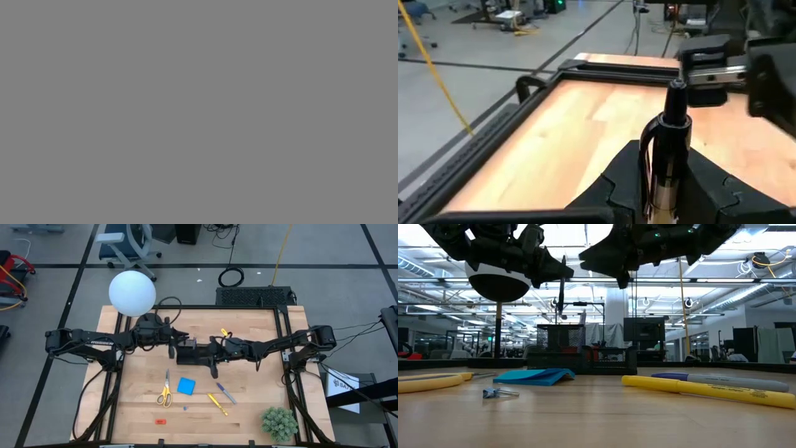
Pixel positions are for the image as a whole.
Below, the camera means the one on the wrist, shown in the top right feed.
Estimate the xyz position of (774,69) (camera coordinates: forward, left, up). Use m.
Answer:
(0.155, -0.108, 0.026)

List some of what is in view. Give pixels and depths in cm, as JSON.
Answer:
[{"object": "slim black pen", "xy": [669, 145], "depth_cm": 8.4}]

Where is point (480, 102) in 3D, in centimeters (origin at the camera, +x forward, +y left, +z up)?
(236.1, 94.4, 7.6)

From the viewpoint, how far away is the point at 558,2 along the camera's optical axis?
472.6cm

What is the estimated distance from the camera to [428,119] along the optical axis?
2201 millimetres

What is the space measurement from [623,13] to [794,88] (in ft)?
15.35

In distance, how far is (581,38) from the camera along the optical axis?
11.751 feet

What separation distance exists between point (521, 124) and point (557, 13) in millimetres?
4543

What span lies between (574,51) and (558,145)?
2.85m

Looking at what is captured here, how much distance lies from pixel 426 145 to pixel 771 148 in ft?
6.79

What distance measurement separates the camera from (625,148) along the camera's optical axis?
9.7 cm

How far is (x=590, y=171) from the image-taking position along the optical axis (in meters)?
0.41

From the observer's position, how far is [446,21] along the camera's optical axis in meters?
4.62

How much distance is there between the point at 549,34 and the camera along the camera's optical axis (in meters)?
3.79

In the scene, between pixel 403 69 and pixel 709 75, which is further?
pixel 403 69

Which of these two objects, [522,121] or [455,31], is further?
[455,31]

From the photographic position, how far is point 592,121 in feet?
1.72

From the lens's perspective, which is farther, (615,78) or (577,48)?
(577,48)
